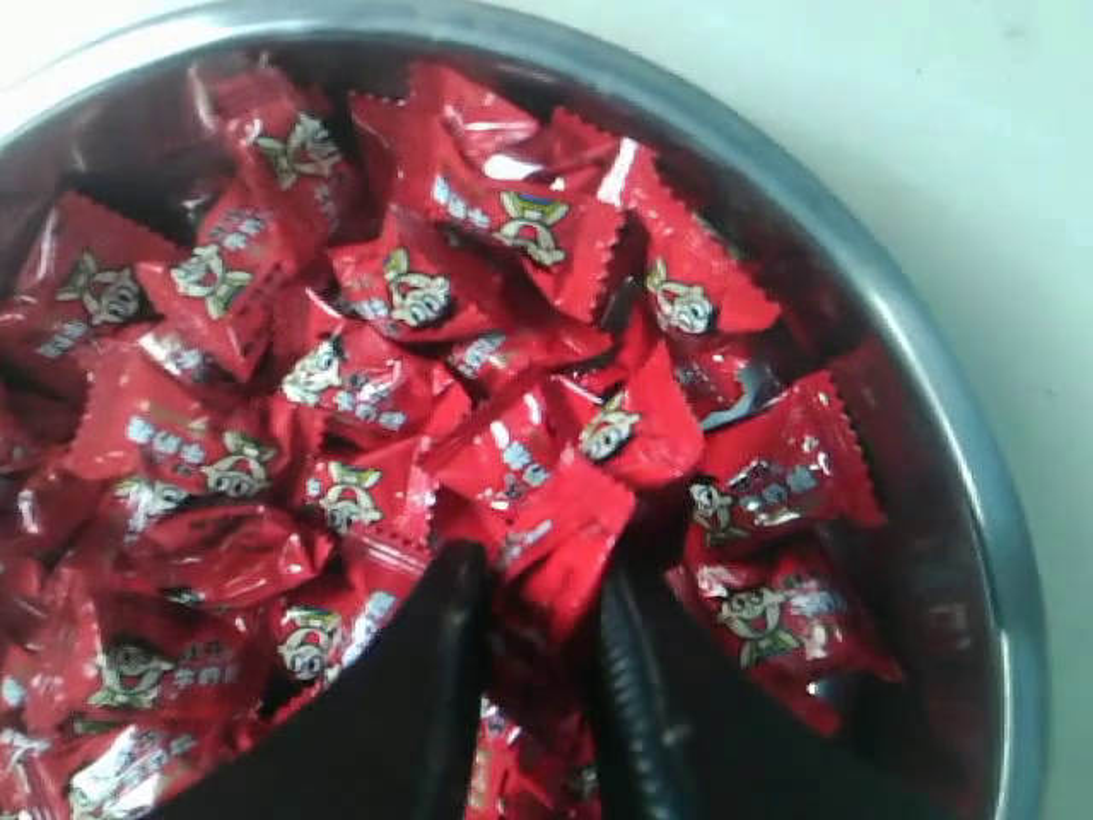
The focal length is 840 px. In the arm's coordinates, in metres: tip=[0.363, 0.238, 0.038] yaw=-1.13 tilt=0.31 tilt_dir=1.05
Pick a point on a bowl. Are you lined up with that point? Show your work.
Bowl: at (946, 576)
Spot straight below the gripper: (539, 598)
Gap right in the image ≈ 0.063 m
Gap up in the image ≈ -0.001 m
Image right, in the arm's axes = (cos(yaw), sin(yaw)) = (cos(-1.13), sin(-1.13)) = (0.427, -0.904)
Image up, in the arm's axes = (-sin(yaw), cos(yaw)) = (0.904, 0.427)
Move = gap right × image right + gap up × image up = 0.063 × (0.427, -0.904) + (-0.001) × (0.904, 0.427) = (0.026, -0.057) m
New position = tip + move = (0.363, 0.238) + (0.026, -0.057) = (0.389, 0.181) m
Length of the move = √(0.026² + (-0.057)²) = 0.063 m
Lined up (within 0.02 m)? 0.063 ≥ 0.02, so no
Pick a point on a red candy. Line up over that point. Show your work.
Red candy: at (783, 470)
Spot straight below the gripper: (539, 598)
Gap right in the image ≈ 0.038 m
Gap up in the image ≈ 0.013 m
Image right, in the arm's axes = (cos(yaw), sin(yaw)) = (cos(-1.13), sin(-1.13)) = (0.427, -0.904)
Image up, in the arm's axes = (-sin(yaw), cos(yaw)) = (0.904, 0.427)
Move = gap right × image right + gap up × image up = 0.038 × (0.427, -0.904) + 0.013 × (0.904, 0.427) = (0.028, -0.029) m
New position = tip + move = (0.363, 0.238) + (0.028, -0.029) = (0.391, 0.209) m
Length of the move = √(0.028² + (-0.029)²) = 0.040 m
Lined up before moving (within 0.02 m)? 0.040 ≥ 0.02, so no
